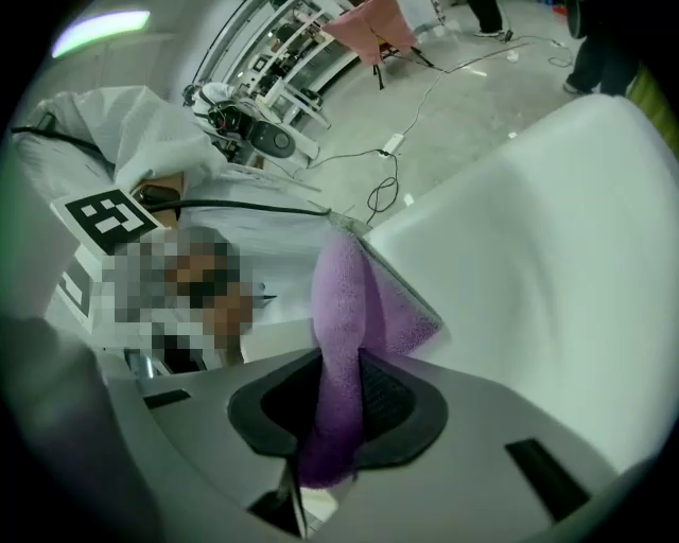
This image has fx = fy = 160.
which is nearer, the point at <403, 157> or the point at <357, 151>
=> That's the point at <403, 157>.
Camera-to-point at <364, 130> range (feet)?
=> 4.2 feet.
how far the point at <364, 130> from the point at <403, 157>
Answer in feet.
=> About 2.1 feet apart.
